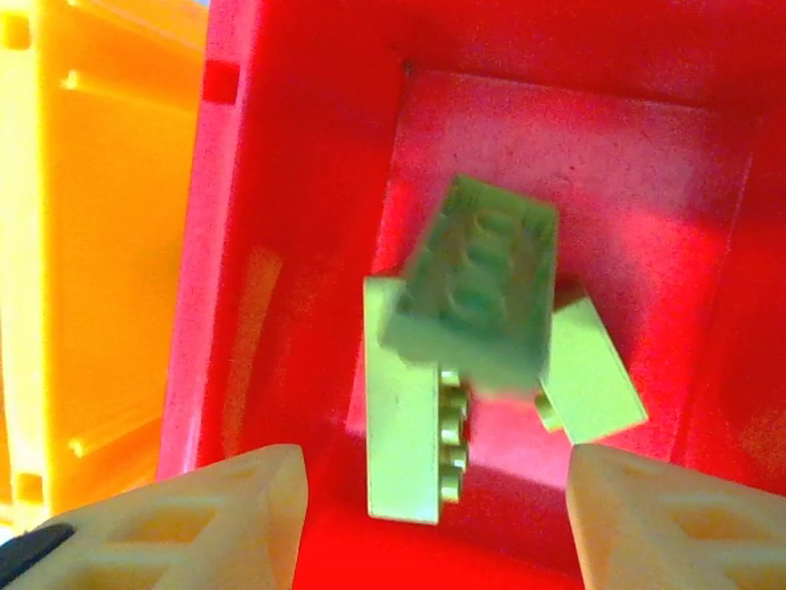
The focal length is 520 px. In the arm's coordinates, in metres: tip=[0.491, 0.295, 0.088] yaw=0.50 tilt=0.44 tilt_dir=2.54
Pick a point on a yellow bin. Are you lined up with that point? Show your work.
Yellow bin: at (101, 44)
Spot straight below the gripper: (469, 399)
Error right in the picture ≈ -0.068 m
Error up in the picture ≈ 0.080 m
Picture right, in the arm's axes = (cos(yaw), sin(yaw)) = (cos(0.50), sin(0.50)) = (0.878, 0.479)
Picture up, in the arm's axes = (-sin(yaw), cos(yaw)) = (-0.479, 0.878)
Move = error right * picture right + error up * picture up = -0.068 * (0.878, 0.479) + 0.080 * (-0.479, 0.878) = (-0.098, 0.038) m
Target = tip + move = (0.491, 0.295) + (-0.098, 0.038) = (0.393, 0.333) m
Length of the move = sqrt((-0.098)^2 + 0.038^2) = 0.105 m
Lined up (within 0.02 m)? 0.105 >= 0.02, so no
